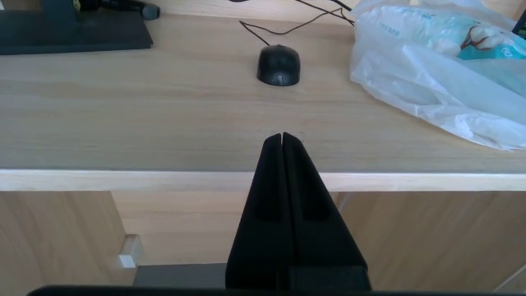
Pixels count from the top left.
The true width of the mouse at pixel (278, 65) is 5.0 cm.
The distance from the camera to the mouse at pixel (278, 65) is 31.8 cm.
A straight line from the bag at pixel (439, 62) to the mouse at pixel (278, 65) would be 16.4 cm long.
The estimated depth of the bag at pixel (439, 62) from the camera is 25.7 cm.
